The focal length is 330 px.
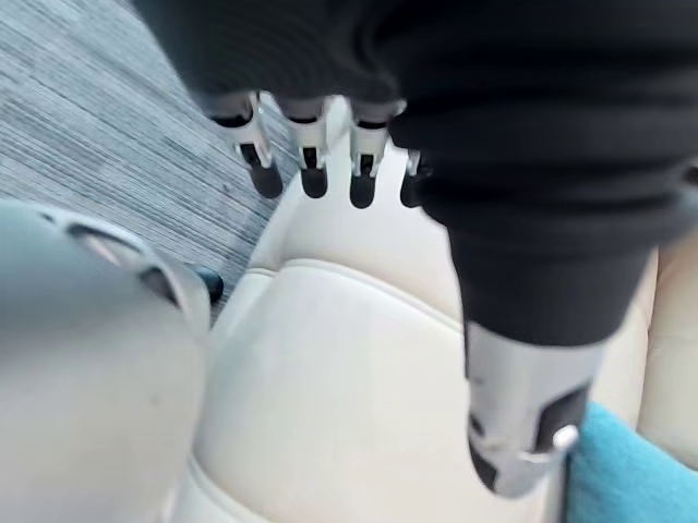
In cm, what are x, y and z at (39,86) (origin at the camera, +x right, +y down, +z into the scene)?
(-45.4, -26.7, 46.2)

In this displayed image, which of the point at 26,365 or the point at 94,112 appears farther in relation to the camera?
the point at 94,112

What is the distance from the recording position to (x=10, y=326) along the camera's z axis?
144 mm

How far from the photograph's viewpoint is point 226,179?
0.571 m

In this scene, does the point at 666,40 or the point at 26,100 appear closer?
the point at 666,40

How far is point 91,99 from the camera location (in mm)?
489

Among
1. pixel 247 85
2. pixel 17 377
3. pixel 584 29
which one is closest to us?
pixel 584 29

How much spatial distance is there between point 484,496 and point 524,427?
0.205m

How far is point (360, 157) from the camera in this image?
0.169 m

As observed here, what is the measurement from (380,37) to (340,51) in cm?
1.0

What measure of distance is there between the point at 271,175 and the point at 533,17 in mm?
151

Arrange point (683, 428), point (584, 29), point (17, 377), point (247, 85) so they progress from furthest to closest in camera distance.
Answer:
point (683, 428) > point (17, 377) > point (247, 85) > point (584, 29)

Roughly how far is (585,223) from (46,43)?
0.729 m

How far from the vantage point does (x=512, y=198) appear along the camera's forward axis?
0.161ft

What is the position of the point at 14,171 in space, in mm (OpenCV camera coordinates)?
(-461, -136, 436)

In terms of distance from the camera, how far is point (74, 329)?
0.528 feet

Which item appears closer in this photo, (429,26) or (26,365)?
(429,26)

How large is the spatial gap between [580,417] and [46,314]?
217 millimetres

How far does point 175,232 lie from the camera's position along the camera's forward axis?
1.708 ft

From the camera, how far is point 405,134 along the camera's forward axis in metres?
0.057

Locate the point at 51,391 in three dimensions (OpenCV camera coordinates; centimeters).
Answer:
(-13.7, 5.4, 14.7)

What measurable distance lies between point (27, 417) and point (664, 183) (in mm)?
217

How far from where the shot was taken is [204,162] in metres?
0.556
